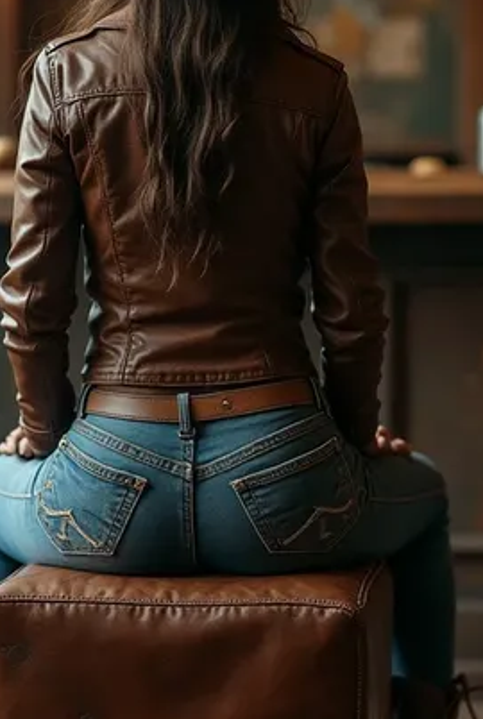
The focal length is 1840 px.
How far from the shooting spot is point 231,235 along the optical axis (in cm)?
209

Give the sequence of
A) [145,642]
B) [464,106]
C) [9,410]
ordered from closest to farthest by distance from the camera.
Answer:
[145,642] → [9,410] → [464,106]

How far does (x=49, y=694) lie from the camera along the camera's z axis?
6.58 ft

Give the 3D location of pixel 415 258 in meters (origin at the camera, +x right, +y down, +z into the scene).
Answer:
(0.32, -0.19, 3.42)

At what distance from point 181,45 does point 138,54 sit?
5cm

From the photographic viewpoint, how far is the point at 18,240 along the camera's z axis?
2.13 m

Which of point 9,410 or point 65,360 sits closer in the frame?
point 65,360

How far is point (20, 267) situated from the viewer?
2133 millimetres

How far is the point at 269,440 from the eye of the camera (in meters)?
2.05

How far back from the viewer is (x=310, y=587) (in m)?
2.01

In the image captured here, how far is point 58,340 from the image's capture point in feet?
7.19

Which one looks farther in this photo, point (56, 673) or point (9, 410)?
point (9, 410)

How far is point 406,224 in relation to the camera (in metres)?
3.37

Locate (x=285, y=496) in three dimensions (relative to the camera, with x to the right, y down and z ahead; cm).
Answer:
(5, 15, 206)

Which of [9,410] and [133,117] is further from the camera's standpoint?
[9,410]

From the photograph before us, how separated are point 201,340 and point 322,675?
0.40 meters

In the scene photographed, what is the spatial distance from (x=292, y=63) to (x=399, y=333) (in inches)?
54.0

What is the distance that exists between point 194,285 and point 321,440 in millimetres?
228

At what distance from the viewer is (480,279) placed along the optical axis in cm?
343

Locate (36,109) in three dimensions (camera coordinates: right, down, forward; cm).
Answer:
(-24, -29, 211)

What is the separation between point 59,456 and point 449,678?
2.05ft

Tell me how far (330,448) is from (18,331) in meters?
0.40

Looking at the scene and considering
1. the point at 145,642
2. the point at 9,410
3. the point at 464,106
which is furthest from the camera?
the point at 464,106
